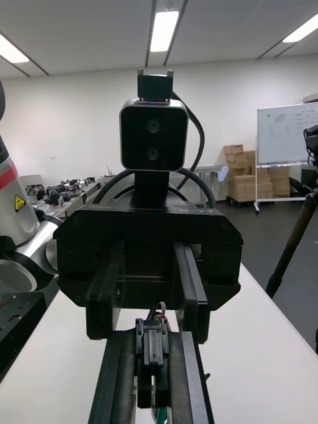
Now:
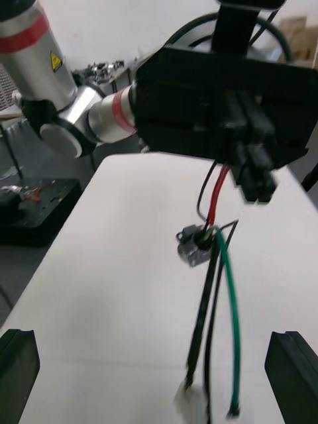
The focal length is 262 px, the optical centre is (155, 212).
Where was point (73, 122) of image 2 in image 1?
[30, 256]
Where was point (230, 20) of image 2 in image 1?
[162, 195]
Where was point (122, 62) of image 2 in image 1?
[92, 178]
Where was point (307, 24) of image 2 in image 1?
[244, 150]
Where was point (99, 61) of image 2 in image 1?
[71, 178]
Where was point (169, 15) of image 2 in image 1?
hidden
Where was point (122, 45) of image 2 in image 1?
[93, 165]
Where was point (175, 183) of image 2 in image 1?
hidden
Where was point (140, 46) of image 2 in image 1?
[109, 165]
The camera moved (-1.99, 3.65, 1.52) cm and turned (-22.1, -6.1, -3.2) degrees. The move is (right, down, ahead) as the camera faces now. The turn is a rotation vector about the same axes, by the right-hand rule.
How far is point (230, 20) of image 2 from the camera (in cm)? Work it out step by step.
Match in image 1: (162, 195)
Lens distortion: small
With the camera's turn undone = (162, 195) rotated by (22.1, 6.1, 3.2) degrees = (197, 86)
Parallax in y = 86 − 20 = 66 px
Pixels from centre = 86 − 212 = -126 px
Depth = (focal length × move down − pixels from centre × move ahead) / parallax = (262 × 3.65 − (-126) × 1.52) / 66 = (956.3 − (-191.52)) / 66 = 1147.82 / 66 = 17.4 cm
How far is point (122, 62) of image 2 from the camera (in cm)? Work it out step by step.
Match in image 1: (92, 178)
Lens distortion: small
With the camera's turn undone = (92, 178) rotated by (22.1, 6.1, 3.2) degrees = (120, 62)
Parallax in x = 120 − 122 = -2 px, too small to triangulate
Estimated depth ≈ 435.0 cm
